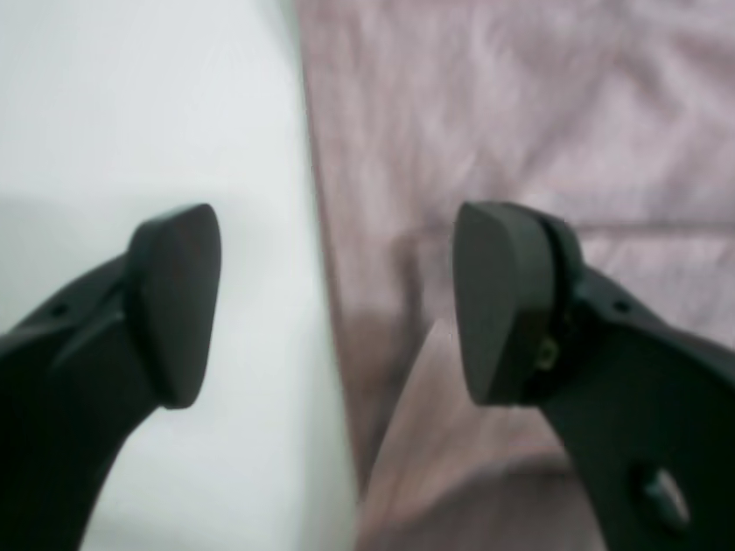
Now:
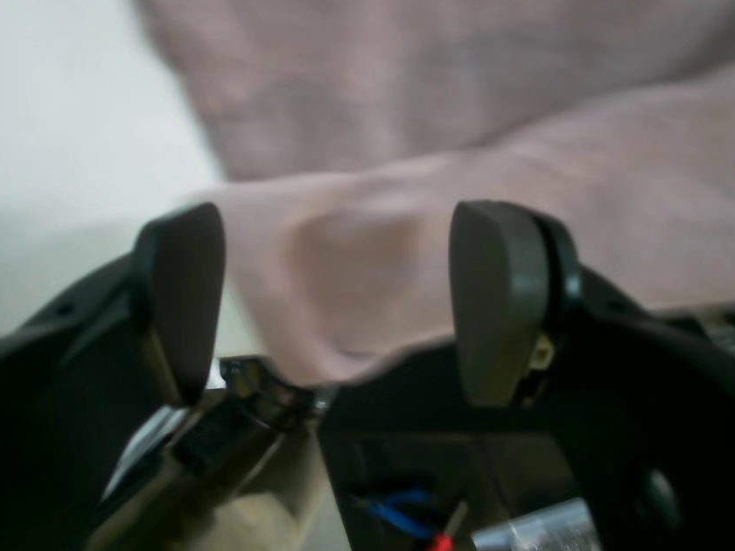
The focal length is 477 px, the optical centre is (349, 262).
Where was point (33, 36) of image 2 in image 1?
hidden
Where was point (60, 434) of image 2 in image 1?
on the gripper
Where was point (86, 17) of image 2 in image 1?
[205, 417]
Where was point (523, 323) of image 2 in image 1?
on the gripper
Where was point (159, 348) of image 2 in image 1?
on the gripper
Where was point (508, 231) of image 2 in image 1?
on the gripper
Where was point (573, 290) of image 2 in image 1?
on the gripper
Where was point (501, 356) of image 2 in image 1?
on the gripper
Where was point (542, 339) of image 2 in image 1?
on the gripper
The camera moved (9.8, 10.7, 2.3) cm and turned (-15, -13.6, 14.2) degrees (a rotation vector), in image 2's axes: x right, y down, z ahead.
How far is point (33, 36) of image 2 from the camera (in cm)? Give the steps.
Same point in image 1: hidden, so can't triangulate
Depth by eye ≈ 18.4 cm
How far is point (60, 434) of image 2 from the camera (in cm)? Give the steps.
Same point in image 1: it moves with the camera, so can't triangulate
Depth by eye ≈ 6.8 cm
